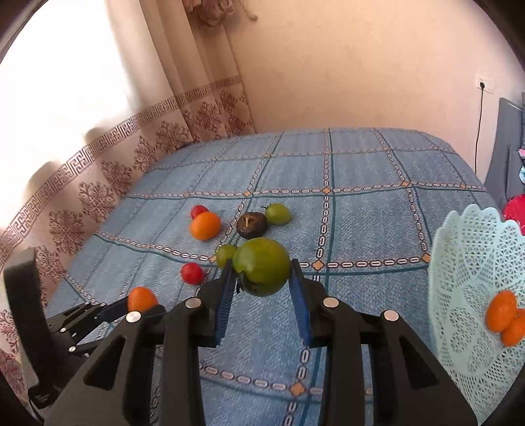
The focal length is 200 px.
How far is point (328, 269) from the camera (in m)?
0.195
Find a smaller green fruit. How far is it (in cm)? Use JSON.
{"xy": [225, 252], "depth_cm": 21.8}
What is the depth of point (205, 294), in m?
0.086
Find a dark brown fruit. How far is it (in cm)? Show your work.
Position in the image: (252, 225)
Edge pixels: (236, 228), (266, 221)
Apparent span = sqrt((266 - 236)^2 + (228 - 221)^2) = 31 px
Physical span: about 3.8 cm
Distance from the camera = focal length * physical span / apparent span = 200 * 3.8 / 31 = 24.5 cm
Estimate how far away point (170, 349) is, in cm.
5.0
